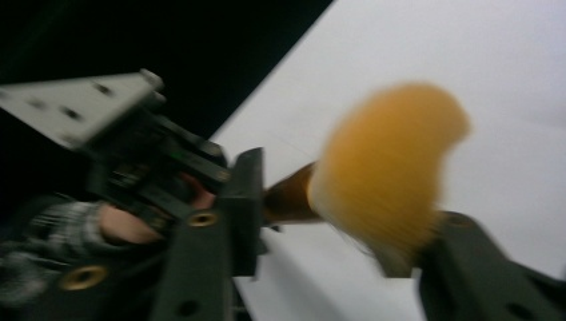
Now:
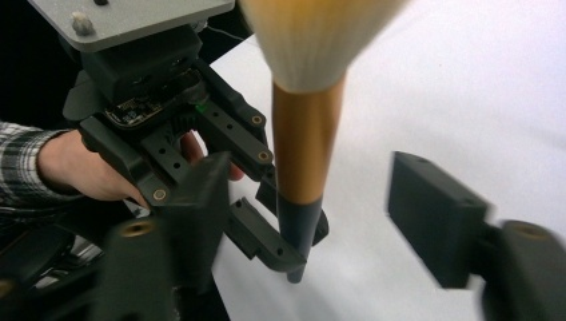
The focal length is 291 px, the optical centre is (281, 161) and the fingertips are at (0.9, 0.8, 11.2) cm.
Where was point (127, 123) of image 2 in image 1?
[127, 183]
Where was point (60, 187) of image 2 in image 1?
[114, 241]
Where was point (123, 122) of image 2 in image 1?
[124, 183]
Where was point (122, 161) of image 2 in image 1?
[128, 209]
